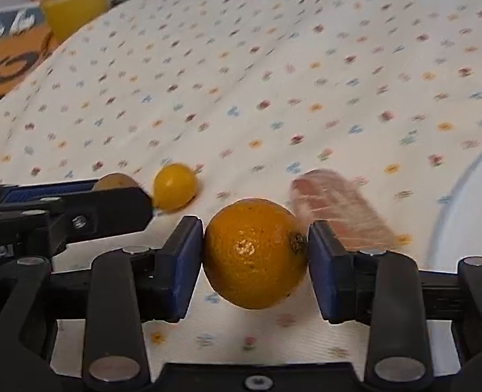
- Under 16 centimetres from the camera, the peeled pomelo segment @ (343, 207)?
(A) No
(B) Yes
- (A)
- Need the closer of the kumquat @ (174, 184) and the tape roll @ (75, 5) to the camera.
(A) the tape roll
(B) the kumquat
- (B)
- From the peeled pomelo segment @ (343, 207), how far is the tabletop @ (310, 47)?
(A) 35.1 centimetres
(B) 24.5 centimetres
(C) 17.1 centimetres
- (C)
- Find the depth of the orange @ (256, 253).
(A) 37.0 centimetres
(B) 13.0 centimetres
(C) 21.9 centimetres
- (B)
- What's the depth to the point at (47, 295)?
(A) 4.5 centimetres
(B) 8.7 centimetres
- (B)
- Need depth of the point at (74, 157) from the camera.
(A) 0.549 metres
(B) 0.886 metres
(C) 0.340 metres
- (C)
